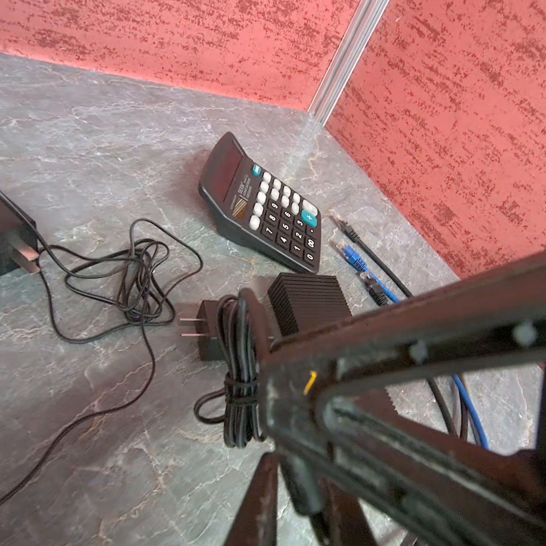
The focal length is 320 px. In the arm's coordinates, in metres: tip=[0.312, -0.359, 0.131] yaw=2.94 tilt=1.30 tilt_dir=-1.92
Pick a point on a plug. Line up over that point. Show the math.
Plug: pixel (304, 489)
Where the gripper would land: (296, 470)
Gap right in the image ≈ -0.010 m, after correcting for the viewing angle (in raw pixels, the point is right of the landing spot)
Gap up in the image ≈ -0.011 m
Image right, in the arm's axes = (cos(yaw), sin(yaw)) = (cos(2.94), sin(2.94)) = (-0.980, 0.200)
Image up, in the arm's axes = (-sin(yaw), cos(yaw)) = (-0.200, -0.980)
Move = gap right * image right + gap up * image up = -0.010 * (-0.980, 0.200) + (-0.011) * (-0.200, -0.980) = (0.012, 0.009) m
Goal = tip + move = (0.312, -0.359) + (0.012, 0.009) = (0.324, -0.350) m
Distance to move = sqrt(0.012^2 + 0.009^2) = 0.015 m
Already lined up (within 0.02 m)? 0.015 < 0.02, so yes
